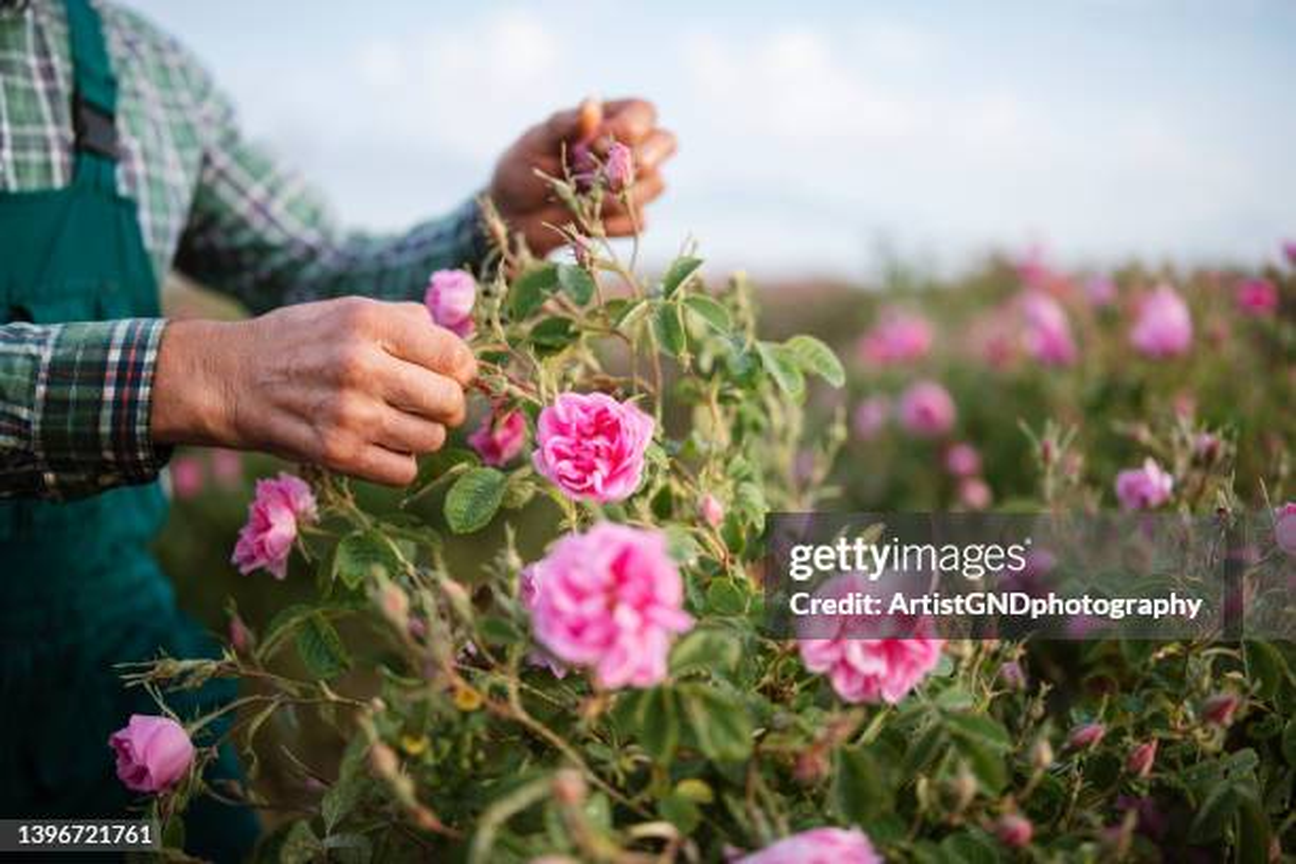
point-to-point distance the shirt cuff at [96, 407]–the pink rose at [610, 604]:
35.1 centimetres
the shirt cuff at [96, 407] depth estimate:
84.1 centimetres
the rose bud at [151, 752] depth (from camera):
76.9 centimetres
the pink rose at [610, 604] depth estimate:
65.0 centimetres
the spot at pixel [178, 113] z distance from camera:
121.7 centimetres
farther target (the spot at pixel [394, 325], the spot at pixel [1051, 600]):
The spot at pixel [1051, 600]
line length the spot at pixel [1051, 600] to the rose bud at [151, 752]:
50.8 centimetres
